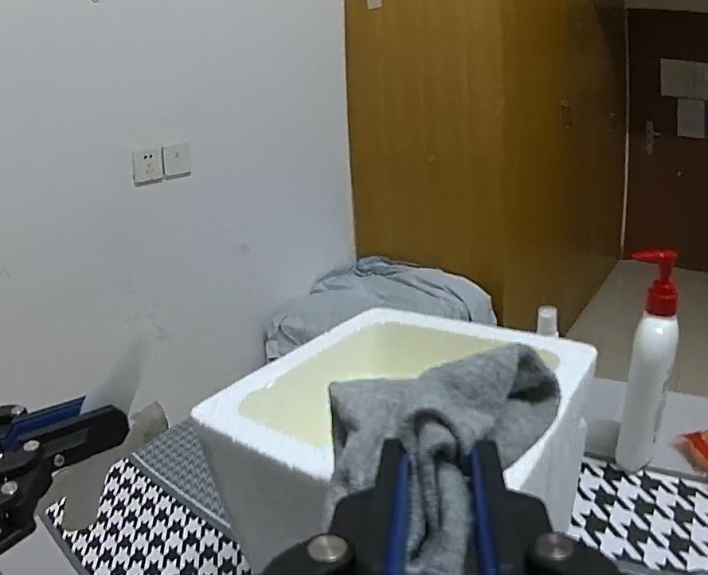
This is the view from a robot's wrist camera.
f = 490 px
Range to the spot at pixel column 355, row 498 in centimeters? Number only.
9.1
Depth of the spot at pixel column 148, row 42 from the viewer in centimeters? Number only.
106.5
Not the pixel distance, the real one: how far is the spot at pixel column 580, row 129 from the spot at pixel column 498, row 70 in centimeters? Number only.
100.1
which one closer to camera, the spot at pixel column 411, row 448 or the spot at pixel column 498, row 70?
spot at pixel column 411, row 448
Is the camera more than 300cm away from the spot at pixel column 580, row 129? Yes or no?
No
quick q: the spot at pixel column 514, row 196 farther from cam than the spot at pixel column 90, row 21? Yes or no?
Yes
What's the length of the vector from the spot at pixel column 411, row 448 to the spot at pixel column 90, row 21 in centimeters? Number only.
125.8
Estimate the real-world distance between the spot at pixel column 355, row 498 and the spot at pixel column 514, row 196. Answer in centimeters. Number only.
154.9
